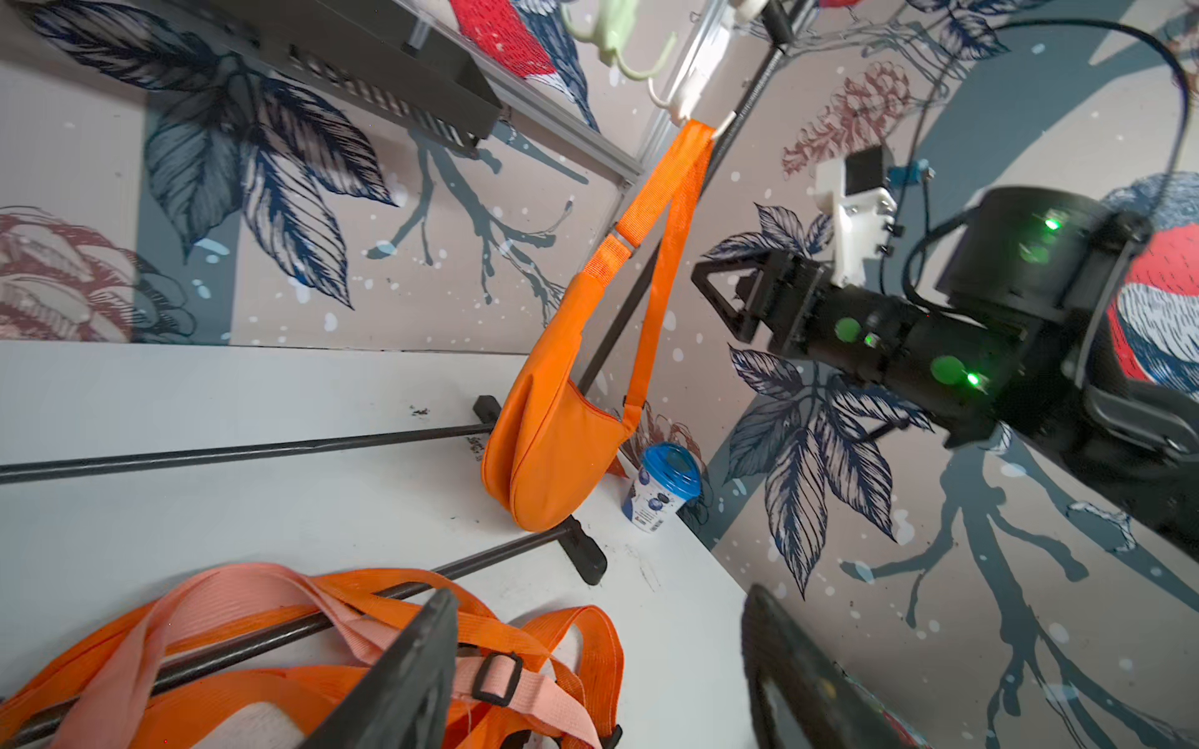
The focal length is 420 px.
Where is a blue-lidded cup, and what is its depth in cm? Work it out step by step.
Position in the image: (662, 487)
Endpoints: (624, 512), (693, 455)
Apparent span = sqrt((693 - 624)^2 + (512 - 455)^2) = 89 px
Real span ≈ 13.3 cm
Depth = focal length * real span / apparent span = 420 * 13.3 / 89 = 62.8 cm
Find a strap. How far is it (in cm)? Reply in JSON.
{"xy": [683, 195], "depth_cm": 42.0}
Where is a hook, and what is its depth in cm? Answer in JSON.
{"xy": [692, 98], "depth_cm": 38.3}
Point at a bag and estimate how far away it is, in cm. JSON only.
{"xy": [551, 442], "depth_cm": 41.1}
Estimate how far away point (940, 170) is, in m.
0.516
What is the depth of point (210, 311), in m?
0.526
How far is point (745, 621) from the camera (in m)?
0.092
